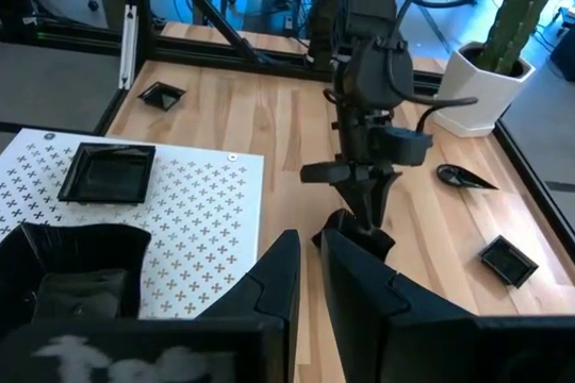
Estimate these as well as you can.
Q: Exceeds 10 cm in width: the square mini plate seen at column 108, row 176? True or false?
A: False.
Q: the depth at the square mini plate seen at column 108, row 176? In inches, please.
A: The square mini plate seen at column 108, row 176 sits about 11.2 in away.
